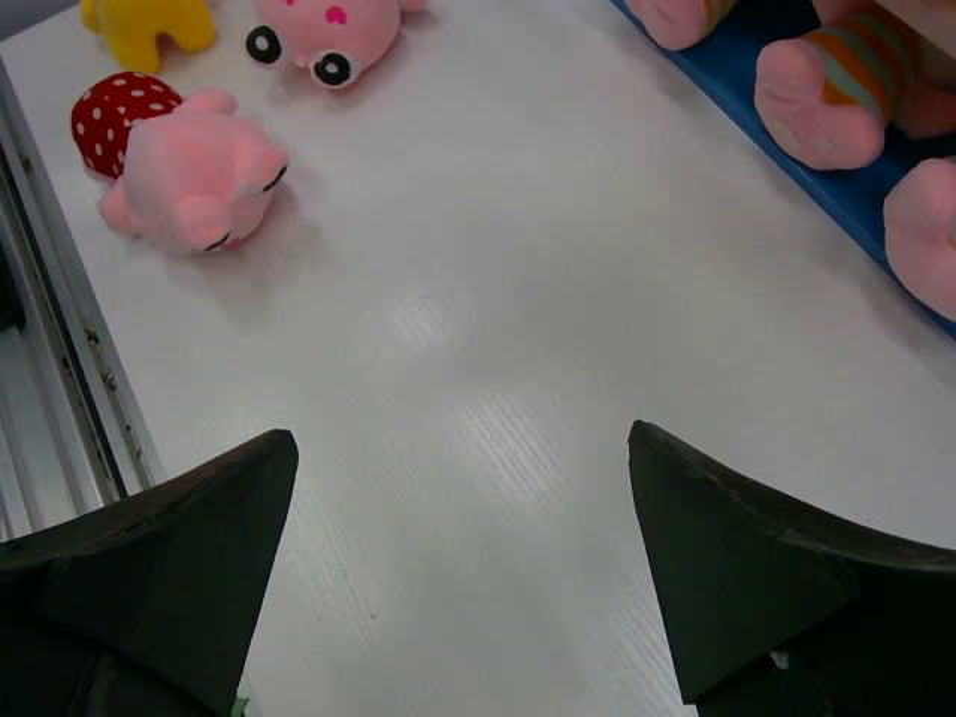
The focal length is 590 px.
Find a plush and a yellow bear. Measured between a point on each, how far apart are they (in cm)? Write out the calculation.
Plush: at (336, 38), depth ≈ 46.2 cm
Yellow bear: at (130, 26), depth ≈ 50.9 cm
Offset in the image plane ≈ 19.6 cm
Depth offset = 50.9 - 46.2 = 4.7 cm
Distance = √(offset in the image plane² + depth offset²) = √(19.6² + 4.7²) = 20.2 cm
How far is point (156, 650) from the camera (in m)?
0.086
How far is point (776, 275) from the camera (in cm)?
39.0
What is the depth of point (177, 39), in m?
0.535
